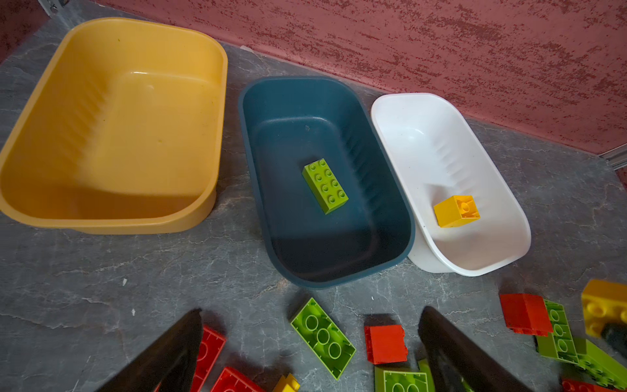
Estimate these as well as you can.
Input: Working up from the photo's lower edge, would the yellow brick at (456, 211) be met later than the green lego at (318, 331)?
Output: yes
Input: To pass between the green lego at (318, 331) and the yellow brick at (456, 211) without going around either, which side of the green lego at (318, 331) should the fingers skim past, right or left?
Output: right
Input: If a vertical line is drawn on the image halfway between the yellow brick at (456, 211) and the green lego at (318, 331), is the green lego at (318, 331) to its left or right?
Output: left
